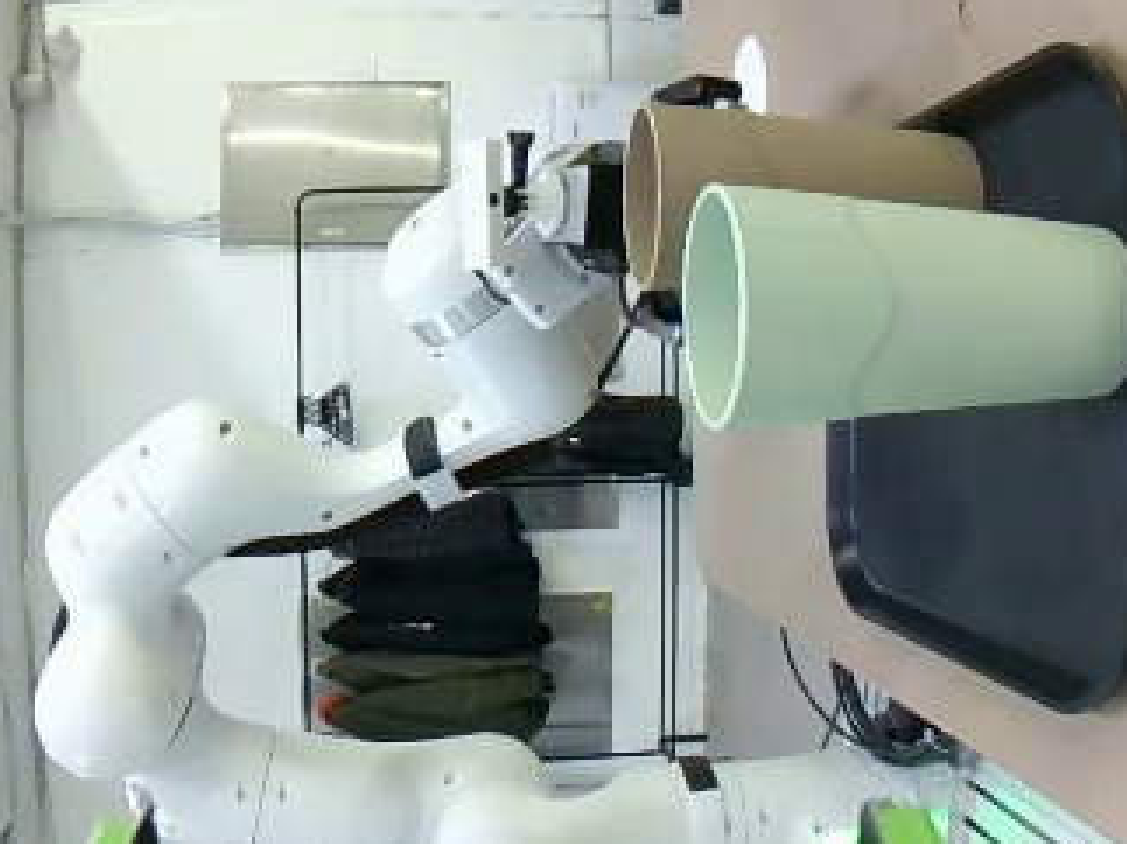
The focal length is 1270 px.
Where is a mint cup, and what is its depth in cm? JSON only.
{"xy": [834, 306], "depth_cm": 39.8}
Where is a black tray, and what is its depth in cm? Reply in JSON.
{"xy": [988, 530], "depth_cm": 55.2}
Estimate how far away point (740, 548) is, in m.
0.997
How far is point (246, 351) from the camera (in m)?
4.529
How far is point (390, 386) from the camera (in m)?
4.541
